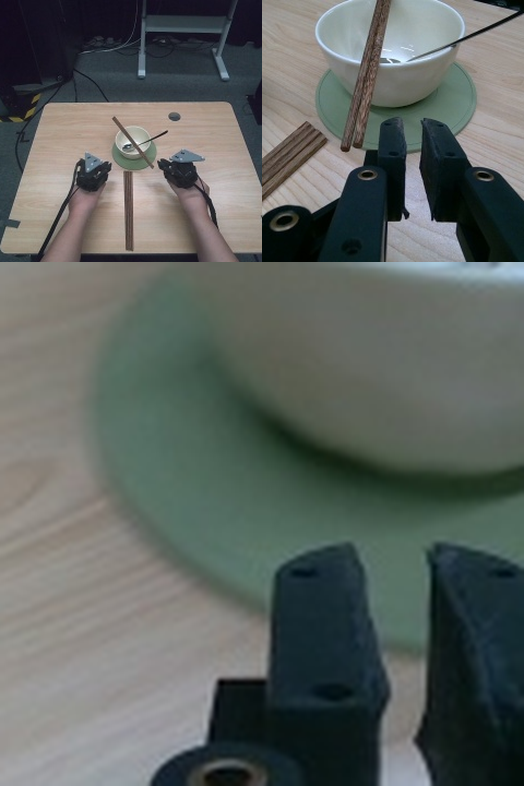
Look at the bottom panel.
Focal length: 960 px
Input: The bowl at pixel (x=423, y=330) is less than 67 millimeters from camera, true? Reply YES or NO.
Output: NO
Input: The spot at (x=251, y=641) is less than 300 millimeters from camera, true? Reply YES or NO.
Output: YES
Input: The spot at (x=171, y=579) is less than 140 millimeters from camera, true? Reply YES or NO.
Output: NO
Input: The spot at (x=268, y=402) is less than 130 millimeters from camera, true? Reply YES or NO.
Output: NO
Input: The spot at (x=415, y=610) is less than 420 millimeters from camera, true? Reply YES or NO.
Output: YES
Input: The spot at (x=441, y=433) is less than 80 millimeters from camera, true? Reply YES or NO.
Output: NO
